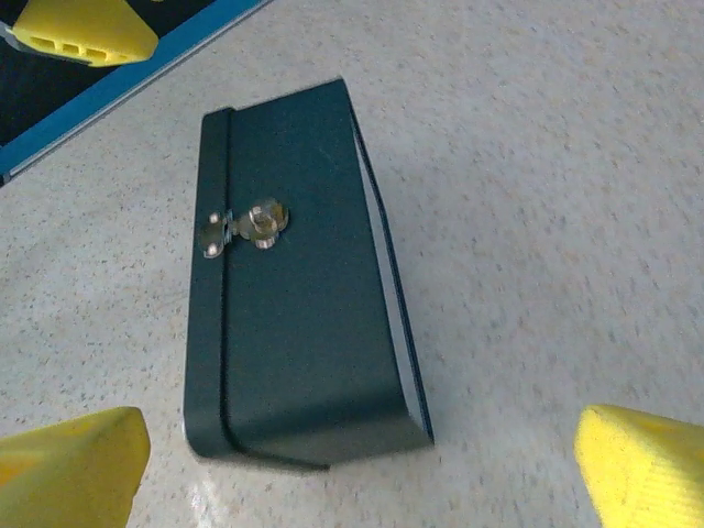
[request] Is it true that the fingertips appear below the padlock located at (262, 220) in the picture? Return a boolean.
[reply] True.
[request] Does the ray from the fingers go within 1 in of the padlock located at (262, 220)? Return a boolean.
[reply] False
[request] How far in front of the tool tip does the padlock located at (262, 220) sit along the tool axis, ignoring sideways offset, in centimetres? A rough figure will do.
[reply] About 10 cm, forward only.
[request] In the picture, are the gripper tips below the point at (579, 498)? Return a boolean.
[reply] False.
